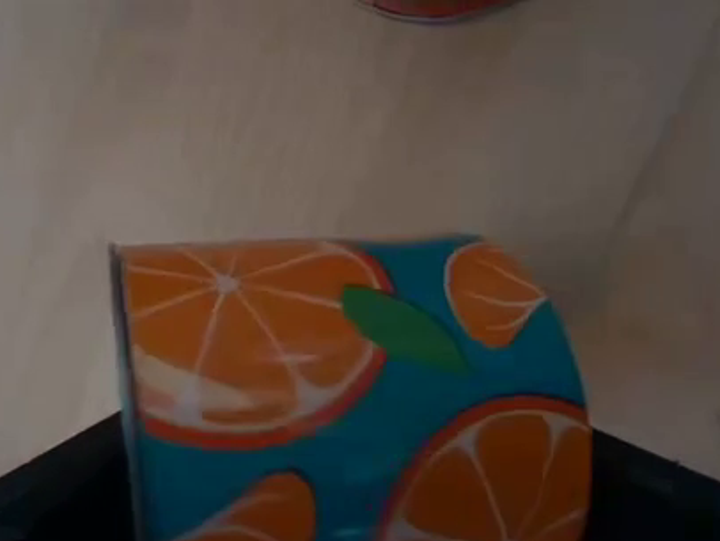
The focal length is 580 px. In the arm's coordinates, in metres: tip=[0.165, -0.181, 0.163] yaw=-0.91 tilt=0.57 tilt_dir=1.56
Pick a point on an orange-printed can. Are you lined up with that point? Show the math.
Orange-printed can: at (352, 435)
Spot straight below the gripper: (344, 424)
Error right in the image ≈ 0.016 m
Error up in the image ≈ 0.007 m
Image right, in the arm's axes = (cos(yaw), sin(yaw)) = (cos(-0.91), sin(-0.91)) = (0.614, -0.790)
Image up, in the arm's axes = (-sin(yaw), cos(yaw)) = (0.790, 0.614)
Move = error right * image right + error up * image up = 0.016 * (0.614, -0.790) + 0.007 * (0.790, 0.614) = (0.015, -0.008) m
Target = tip + move = (0.165, -0.181) + (0.015, -0.008) = (0.180, -0.189) m
Length of the move = sqrt(0.015^2 + (-0.008)^2) = 0.017 m
Lined up (within 0.02 m)? 0.017 < 0.02, so yes
